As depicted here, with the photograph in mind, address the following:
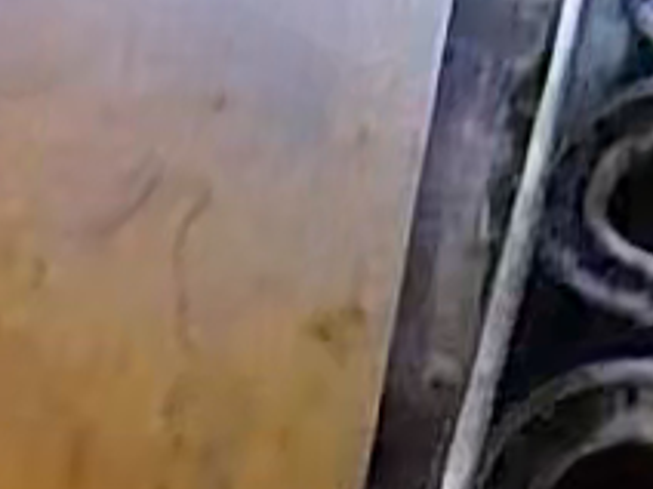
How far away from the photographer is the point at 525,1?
109.1cm

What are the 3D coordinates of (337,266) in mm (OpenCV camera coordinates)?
(5, 10, 966)

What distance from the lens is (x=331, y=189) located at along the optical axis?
987 millimetres

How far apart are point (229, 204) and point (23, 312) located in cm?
11.1

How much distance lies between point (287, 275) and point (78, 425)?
134mm

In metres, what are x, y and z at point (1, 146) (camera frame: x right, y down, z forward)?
(-0.170, -0.052, 1.066)

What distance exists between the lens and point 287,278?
96.8 centimetres

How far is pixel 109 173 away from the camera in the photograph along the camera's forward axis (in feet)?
3.386

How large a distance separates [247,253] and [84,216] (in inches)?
4.02

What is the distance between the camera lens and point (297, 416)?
918 millimetres

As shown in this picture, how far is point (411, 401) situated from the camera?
3.103 ft

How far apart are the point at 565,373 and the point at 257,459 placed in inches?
7.85

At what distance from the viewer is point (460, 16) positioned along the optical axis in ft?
3.393

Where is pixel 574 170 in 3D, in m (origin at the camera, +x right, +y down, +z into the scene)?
(0.098, -0.030, 0.834)

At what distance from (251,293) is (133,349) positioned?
2.39 inches

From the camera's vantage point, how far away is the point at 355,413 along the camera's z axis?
92.1 cm

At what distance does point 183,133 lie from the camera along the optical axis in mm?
1020
